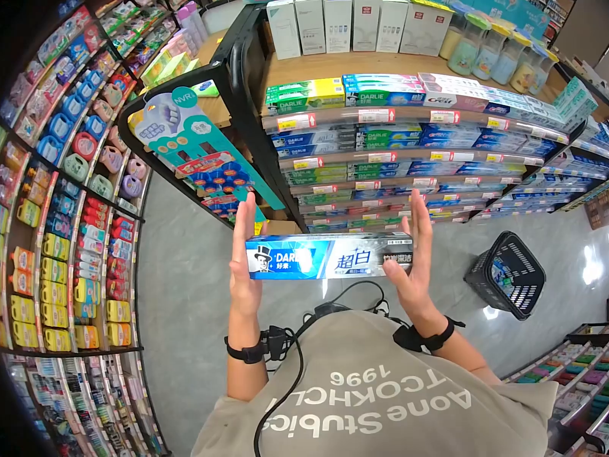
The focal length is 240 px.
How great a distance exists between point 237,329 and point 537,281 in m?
1.64

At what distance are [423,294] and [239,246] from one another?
0.26 meters

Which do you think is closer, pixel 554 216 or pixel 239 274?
pixel 239 274

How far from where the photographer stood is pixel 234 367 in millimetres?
358

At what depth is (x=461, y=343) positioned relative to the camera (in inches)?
11.91

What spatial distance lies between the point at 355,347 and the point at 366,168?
613 millimetres

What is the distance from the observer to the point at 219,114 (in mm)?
554

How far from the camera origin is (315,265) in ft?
1.04

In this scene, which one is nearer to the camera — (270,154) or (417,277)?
(417,277)

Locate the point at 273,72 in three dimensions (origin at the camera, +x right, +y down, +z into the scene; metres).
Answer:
(-0.107, -0.458, 0.580)

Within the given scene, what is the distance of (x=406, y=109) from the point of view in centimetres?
50.4

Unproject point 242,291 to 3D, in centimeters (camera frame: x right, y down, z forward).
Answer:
(-8.6, 8.5, 30.7)

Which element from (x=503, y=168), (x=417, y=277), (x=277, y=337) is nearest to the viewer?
(x=417, y=277)

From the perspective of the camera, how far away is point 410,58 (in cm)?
54.7

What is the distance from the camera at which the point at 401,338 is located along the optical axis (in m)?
0.36

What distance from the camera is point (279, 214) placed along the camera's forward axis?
1.25 m

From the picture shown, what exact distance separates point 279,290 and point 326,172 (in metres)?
0.98

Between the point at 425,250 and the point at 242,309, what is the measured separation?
279 mm

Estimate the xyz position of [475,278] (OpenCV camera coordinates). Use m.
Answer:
(1.056, 0.317, 1.153)

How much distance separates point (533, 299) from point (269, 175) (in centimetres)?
158.9

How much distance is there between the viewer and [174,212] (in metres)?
1.90

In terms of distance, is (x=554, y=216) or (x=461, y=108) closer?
(x=461, y=108)

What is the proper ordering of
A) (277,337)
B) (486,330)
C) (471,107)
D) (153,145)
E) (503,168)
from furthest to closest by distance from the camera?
(486,330) → (503,168) → (153,145) → (471,107) → (277,337)
